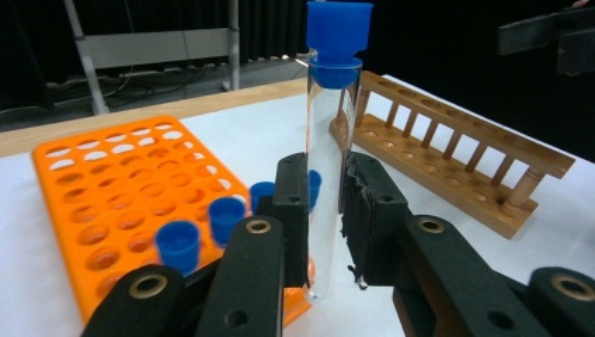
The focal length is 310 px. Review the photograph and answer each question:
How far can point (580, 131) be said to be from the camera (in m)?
0.797

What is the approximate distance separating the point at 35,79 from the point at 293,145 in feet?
4.786

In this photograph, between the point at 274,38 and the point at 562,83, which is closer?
the point at 562,83

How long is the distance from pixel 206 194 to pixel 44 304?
126mm

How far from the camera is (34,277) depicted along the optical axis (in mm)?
217

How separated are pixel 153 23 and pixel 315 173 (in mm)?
2101

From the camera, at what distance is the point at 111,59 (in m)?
1.472

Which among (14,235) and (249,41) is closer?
(14,235)

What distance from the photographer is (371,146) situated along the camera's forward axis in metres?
0.396

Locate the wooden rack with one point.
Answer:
(455,153)

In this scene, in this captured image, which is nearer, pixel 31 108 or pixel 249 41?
pixel 31 108

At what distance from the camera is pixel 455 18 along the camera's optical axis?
0.991 m

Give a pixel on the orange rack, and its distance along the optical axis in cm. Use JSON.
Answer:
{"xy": [105, 174], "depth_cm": 24.0}

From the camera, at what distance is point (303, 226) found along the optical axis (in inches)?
3.09

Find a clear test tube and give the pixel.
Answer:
[326,132]

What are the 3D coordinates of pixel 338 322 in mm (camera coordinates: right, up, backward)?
(29, -108, -215)

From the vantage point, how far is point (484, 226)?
1.020 ft

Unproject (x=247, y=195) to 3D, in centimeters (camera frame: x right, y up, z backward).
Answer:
(-3.9, -2.1, -23.9)

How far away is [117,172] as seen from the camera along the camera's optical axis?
244 millimetres

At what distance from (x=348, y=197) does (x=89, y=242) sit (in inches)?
7.27
